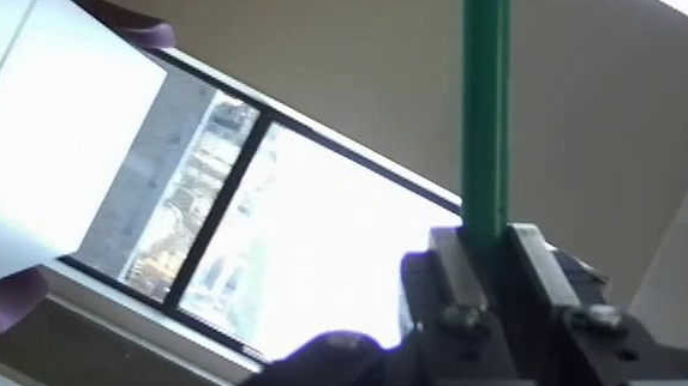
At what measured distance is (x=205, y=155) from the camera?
11.977ft

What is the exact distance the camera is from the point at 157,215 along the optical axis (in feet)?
11.922

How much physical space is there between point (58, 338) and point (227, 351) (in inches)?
26.13

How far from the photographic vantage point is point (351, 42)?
3.433 meters

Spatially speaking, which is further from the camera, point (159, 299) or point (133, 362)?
point (159, 299)

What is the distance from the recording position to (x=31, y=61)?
66.38 inches

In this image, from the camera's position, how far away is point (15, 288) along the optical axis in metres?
2.500

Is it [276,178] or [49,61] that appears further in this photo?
[276,178]

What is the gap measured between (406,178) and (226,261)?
2.883 feet

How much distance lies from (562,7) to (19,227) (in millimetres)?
2352

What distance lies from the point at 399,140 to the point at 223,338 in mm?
1137

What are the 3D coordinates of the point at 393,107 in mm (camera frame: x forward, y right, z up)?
(3439, 204, 360)

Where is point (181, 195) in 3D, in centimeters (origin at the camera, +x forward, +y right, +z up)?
(364.3, -72.4, -1.3)

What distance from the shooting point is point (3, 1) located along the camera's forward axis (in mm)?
1426

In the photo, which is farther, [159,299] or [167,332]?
[159,299]

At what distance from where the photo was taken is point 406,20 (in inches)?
135.35

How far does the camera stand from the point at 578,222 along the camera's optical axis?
345.4cm

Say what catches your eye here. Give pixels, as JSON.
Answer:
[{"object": "green hanger", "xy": [489, 13]}]
